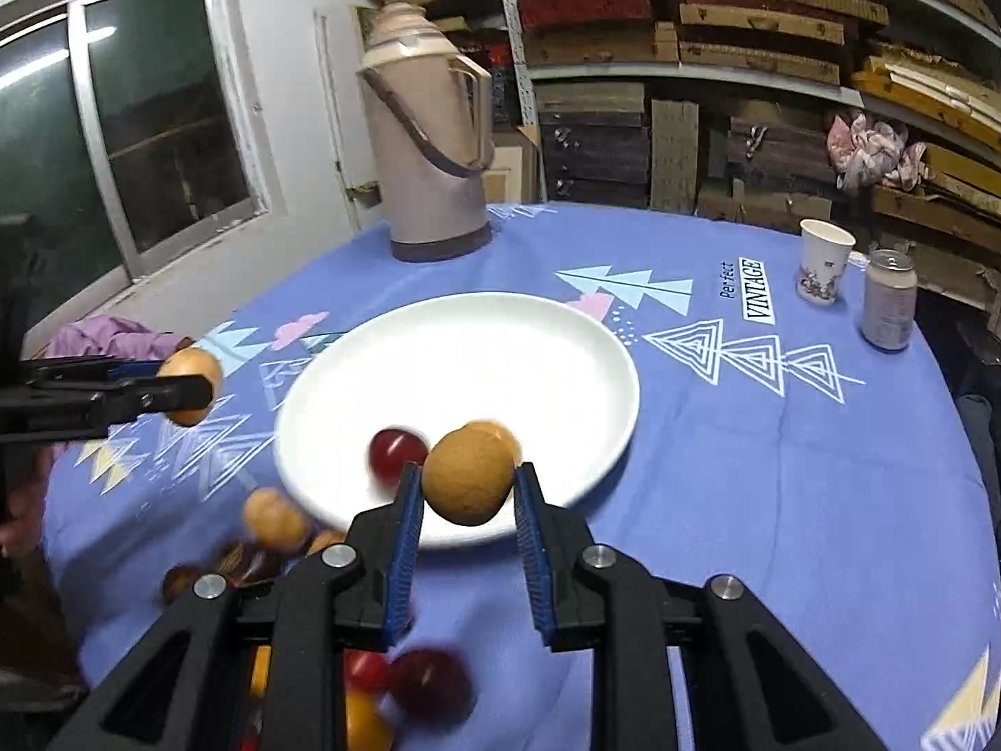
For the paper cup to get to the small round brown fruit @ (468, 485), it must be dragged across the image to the left.
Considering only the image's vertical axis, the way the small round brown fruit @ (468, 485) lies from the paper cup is down.
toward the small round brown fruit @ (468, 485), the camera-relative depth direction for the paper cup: closer
